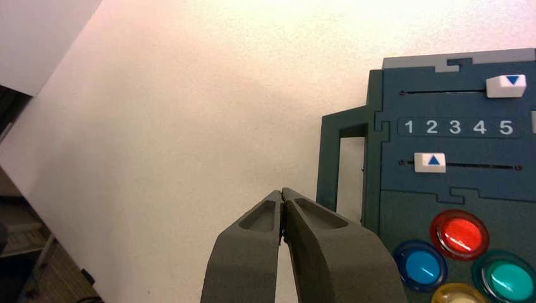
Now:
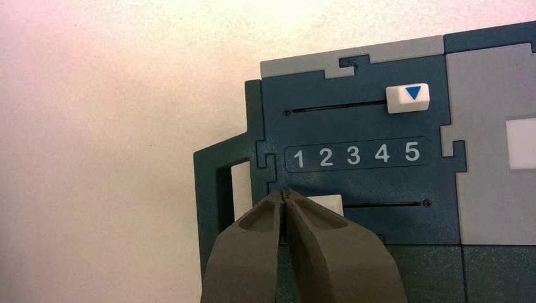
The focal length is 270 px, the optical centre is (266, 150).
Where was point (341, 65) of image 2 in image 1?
[448, 64]
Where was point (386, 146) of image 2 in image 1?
[483, 121]
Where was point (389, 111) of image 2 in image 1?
[488, 95]
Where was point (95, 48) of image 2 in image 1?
[223, 53]
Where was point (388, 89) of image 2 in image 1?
[488, 80]
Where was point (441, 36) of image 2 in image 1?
[532, 49]
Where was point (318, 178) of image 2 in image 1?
[424, 142]
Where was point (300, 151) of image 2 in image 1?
[410, 121]
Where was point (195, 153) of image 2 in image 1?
[324, 117]
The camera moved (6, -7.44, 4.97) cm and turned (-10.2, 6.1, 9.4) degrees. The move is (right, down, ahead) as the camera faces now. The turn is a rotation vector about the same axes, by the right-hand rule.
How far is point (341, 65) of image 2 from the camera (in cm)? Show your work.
Same point in image 1: (448, 64)
Lens distortion: small
With the camera's turn undone = (448, 64) rotated by (10.2, -6.1, -9.4) degrees = (402, -13)
Disparity in y = -13 - 65 = -78 px
Pixels from centre = -13 - 150 = -163 px
Depth = (focal length * move down - pixels from centre * move ahead) / disparity = (270 * (-7.44) - (-163) * 4.97) / (-78) = (-2008.8 - (-810.11)) / (-78) = -1198.69 / (-78) = 15.4 cm
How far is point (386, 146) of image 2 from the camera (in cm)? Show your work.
Same point in image 1: (483, 121)
Lens distortion: small
With the camera's turn undone = (483, 121) rotated by (10.2, -6.1, -9.4) degrees = (437, 43)
Disparity in y = 43 - 146 = -103 px
Pixels from centre = 43 - 150 = -107 px
Depth = (focal length * move down - pixels from centre * move ahead) / disparity = (270 * (-7.44) - (-107) * 4.97) / (-103) = (-2008.8 - (-531.79)) / (-103) = -1477.01 / (-103) = 14.3 cm
